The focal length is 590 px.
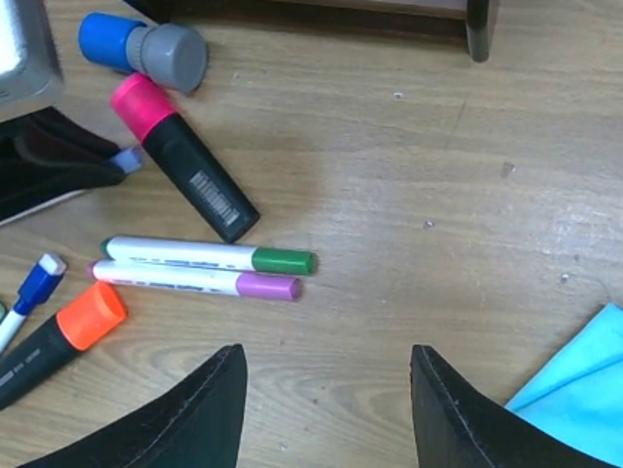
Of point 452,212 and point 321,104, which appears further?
point 321,104

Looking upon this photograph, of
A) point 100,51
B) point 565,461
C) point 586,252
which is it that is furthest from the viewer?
point 100,51

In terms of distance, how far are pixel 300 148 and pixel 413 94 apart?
0.065m

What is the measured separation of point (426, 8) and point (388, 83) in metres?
0.052

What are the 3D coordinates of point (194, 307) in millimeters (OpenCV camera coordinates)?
(-65, 41, 331)

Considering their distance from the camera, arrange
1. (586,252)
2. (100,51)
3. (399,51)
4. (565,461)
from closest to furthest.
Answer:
(565,461) → (586,252) → (399,51) → (100,51)

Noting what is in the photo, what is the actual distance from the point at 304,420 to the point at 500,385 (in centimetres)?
10.3

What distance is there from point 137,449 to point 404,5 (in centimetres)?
23.1

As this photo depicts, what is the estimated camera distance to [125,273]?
1.093ft

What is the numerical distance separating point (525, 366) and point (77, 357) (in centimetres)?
25.3

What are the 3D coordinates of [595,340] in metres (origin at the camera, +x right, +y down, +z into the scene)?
(0.128, 0.048, 0.255)

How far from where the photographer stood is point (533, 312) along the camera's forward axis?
279 millimetres

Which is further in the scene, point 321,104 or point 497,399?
point 321,104

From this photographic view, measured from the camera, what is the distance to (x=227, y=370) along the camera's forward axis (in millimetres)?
127

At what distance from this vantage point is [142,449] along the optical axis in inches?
3.32

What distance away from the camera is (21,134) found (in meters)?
0.241

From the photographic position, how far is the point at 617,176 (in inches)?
10.72

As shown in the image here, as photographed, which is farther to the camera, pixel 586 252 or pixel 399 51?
pixel 399 51

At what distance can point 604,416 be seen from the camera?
9.54 inches

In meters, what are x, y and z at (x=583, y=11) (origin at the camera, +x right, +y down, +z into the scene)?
(0.131, -0.107, 0.283)

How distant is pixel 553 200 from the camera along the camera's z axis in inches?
11.03

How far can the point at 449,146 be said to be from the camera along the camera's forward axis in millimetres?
297

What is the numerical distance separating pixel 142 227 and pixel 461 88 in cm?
19.1
